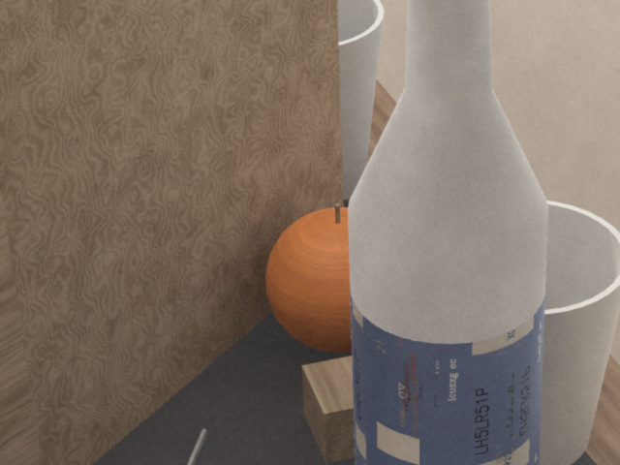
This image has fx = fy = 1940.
Could you estimate how far the surface at 615,348 is from the camera? Roughly is fine.
62 inches, roughly.

Could you estimate how far the surface at 575,416 is from the camera? Roughly is fine.
34 inches, roughly.

Could you estimate how far the surface at 363,147 is from the camera? Roughly is fine.
43 inches, roughly.

Could you estimate how far the surface at 313,432 is from the camera? Roughly is fine.
36 inches, roughly.

